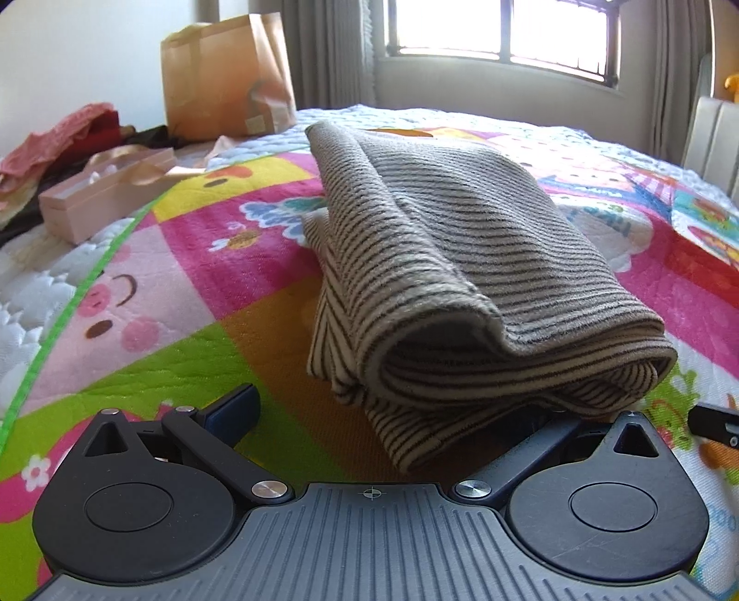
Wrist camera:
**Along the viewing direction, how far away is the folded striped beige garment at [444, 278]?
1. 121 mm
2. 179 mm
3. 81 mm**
3.

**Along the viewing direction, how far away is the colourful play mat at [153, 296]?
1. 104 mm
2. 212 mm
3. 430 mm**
2.

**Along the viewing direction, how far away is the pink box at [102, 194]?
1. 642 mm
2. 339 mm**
2.

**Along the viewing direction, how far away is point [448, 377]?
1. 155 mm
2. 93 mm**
2.

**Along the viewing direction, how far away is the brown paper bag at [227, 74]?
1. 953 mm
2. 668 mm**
2.

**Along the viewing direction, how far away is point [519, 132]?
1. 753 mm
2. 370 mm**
1.

